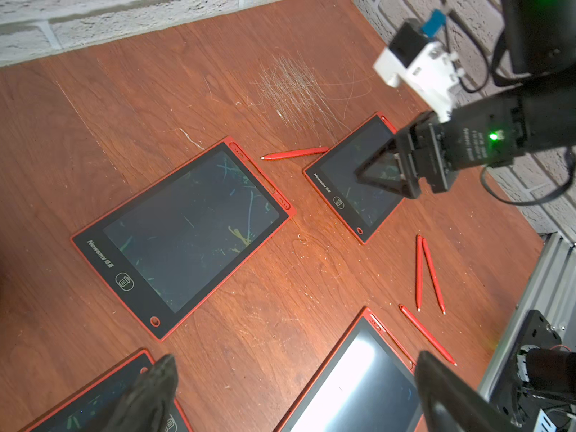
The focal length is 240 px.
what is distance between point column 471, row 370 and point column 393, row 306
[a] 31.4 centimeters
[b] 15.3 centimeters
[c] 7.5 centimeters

b

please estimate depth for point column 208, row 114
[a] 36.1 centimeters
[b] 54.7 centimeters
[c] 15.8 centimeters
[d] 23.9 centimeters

a

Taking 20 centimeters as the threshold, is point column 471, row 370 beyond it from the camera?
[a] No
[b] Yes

b

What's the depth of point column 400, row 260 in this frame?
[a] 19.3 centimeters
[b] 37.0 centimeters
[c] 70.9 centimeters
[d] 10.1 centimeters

b

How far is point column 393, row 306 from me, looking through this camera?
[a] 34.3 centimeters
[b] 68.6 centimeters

a

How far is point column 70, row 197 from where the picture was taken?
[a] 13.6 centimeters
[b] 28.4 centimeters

b

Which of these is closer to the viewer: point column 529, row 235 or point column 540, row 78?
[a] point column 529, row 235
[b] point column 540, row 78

b

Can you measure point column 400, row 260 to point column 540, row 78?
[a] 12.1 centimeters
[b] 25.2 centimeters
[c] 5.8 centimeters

b

